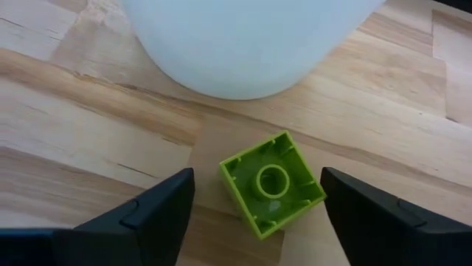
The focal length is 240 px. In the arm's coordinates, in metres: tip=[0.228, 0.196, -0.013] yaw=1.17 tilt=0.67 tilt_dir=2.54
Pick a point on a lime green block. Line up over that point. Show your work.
Lime green block: at (272, 183)
Where the gripper would land: (260, 177)
Offset right in the picture ~ 0.004 m
Offset up in the picture ~ -0.004 m
Picture right, in the arm's axes = (cos(yaw), sin(yaw)) = (cos(1.17), sin(1.17)) = (0.390, 0.921)
Picture up, in the arm's axes = (-sin(yaw), cos(yaw)) = (-0.921, 0.390)
Move = offset right * picture right + offset up * picture up = 0.004 * (0.390, 0.921) + (-0.004) * (-0.921, 0.390) = (0.005, 0.002) m
Goal = tip + move = (0.228, 0.196) + (0.005, 0.002) = (0.233, 0.198) m
Distance to move = sqrt(0.005**2 + 0.002**2) = 0.005 m
Lined up already (within 0.02 m)? 0.005 < 0.02, so yes
